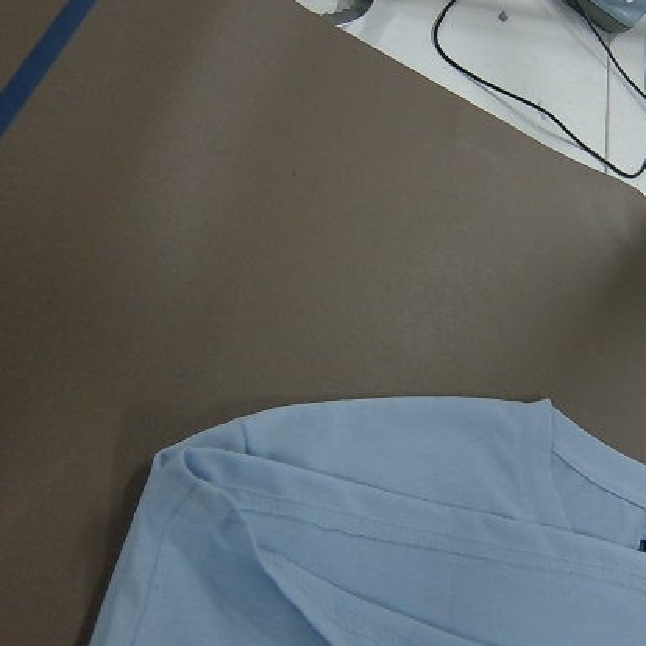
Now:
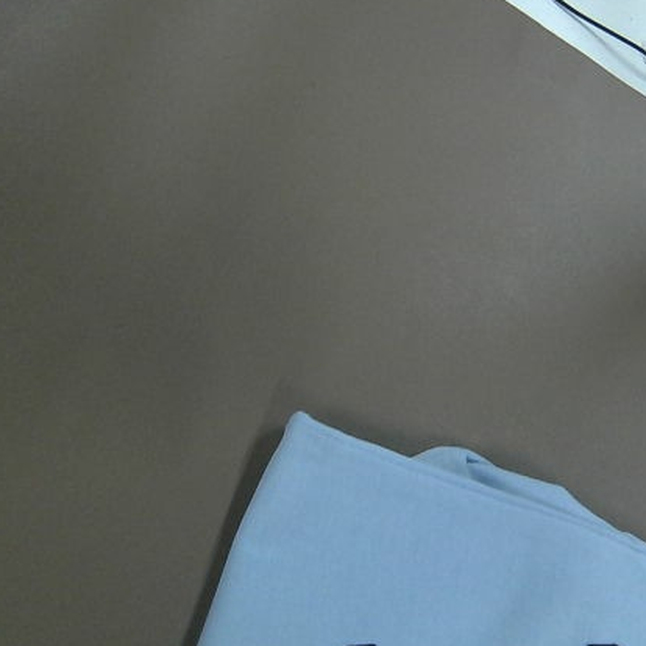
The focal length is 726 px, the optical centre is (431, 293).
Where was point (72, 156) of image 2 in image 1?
[103, 261]
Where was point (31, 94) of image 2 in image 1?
[58, 209]
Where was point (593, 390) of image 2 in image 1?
[563, 409]
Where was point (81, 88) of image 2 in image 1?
[100, 198]
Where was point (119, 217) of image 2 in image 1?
[152, 310]
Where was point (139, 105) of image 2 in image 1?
[152, 208]
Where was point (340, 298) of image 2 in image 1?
[348, 358]
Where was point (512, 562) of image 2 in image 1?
[525, 565]
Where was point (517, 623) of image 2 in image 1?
[537, 616]
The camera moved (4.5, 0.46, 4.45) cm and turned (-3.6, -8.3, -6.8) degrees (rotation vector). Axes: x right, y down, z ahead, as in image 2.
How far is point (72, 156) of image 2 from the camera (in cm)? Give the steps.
In image 1: (103, 261)
Lens distortion: small
Without the rotation = (103, 261) rotated by (3.6, 8.3, 6.8) degrees = (229, 187)
Parallax in x = 229 - 72 = 157 px
Pixels from centre = 229 - 431 = -202 px
Depth = (focal length * move right - pixels from centre * move ahead) / parallax = (726 * 4.5 - (-202) * 4.45) / 157 = (3267 - (-898.9)) / 157 = 4165.9 / 157 = 26.5 cm
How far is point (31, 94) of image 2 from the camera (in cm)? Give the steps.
In image 1: (58, 209)
Lens distortion: small
Without the rotation = (58, 209) rotated by (3.6, 8.3, 6.8) degrees = (193, 133)
Parallax in x = 193 - 31 = 162 px
Pixels from centre = 193 - 431 = -238 px
Depth = (focal length * move right - pixels from centre * move ahead) / parallax = (726 * 4.5 - (-238) * 4.45) / 162 = (3267 - (-1059.1)) / 162 = 4326.1 / 162 = 26.7 cm
